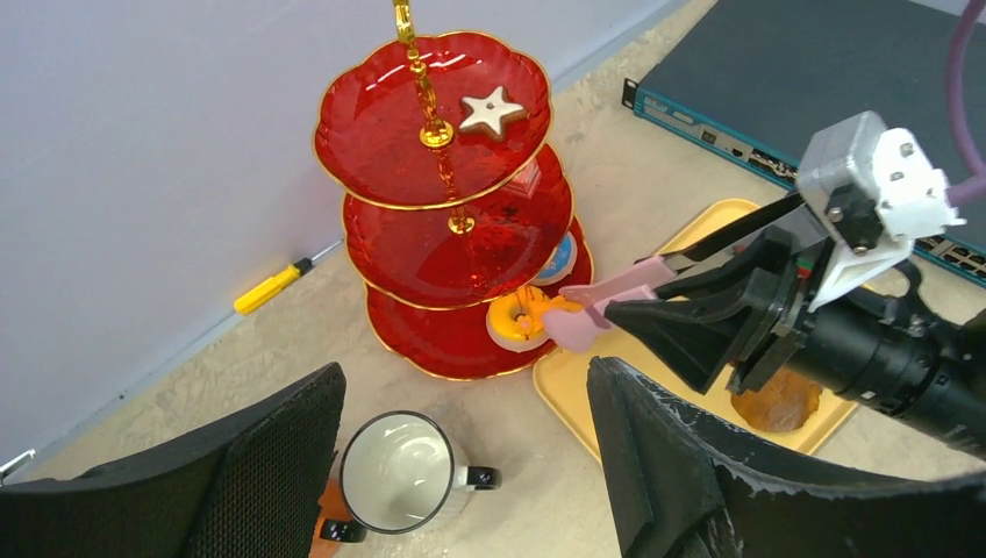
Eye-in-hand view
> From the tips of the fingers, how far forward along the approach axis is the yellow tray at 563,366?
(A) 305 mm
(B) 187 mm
(B) 187 mm
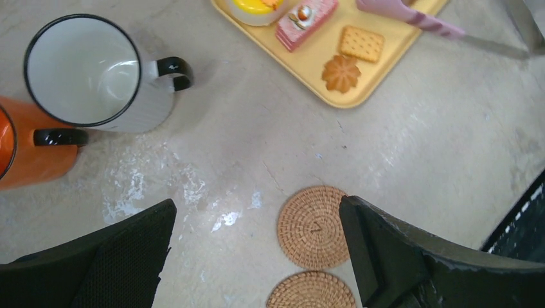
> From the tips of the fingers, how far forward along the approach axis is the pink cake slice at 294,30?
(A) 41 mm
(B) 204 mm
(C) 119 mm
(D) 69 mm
(B) 204 mm
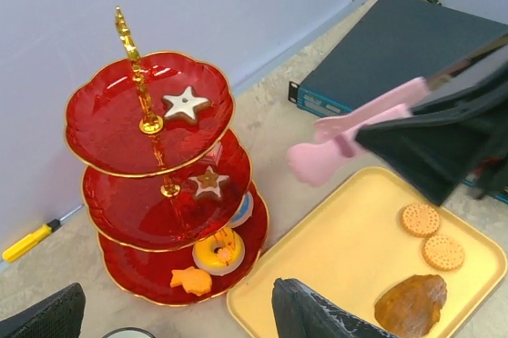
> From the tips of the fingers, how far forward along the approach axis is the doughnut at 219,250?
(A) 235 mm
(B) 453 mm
(A) 235 mm
